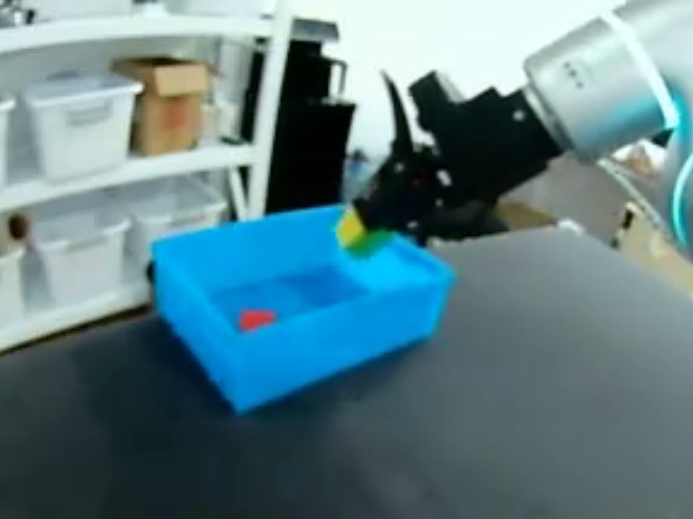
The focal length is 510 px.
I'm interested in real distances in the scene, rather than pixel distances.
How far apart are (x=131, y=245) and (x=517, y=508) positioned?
1.486 meters

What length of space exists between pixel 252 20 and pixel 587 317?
126.1cm

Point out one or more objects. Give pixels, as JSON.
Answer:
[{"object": "box", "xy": [295, 305]}]

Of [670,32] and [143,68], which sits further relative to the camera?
[143,68]

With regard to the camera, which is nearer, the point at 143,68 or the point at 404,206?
the point at 404,206

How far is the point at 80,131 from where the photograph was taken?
3.813 feet

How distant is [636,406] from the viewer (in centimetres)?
43.2

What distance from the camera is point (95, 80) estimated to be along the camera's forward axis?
131.6cm

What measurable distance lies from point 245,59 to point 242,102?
0.172 meters

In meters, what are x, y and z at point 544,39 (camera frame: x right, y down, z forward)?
(1.191, -1.481, 2.919)

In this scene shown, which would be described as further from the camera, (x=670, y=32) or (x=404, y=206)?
(x=404, y=206)

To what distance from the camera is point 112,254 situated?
4.696 ft

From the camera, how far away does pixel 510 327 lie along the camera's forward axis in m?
0.533

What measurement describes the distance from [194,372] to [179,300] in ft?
0.195

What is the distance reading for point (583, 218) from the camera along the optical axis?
120.40 inches

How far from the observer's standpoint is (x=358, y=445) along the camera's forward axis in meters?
0.347

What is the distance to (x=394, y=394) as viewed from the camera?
15.91 inches

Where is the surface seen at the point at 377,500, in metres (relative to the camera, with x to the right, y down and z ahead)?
(0.017, 0.155, 0.304)
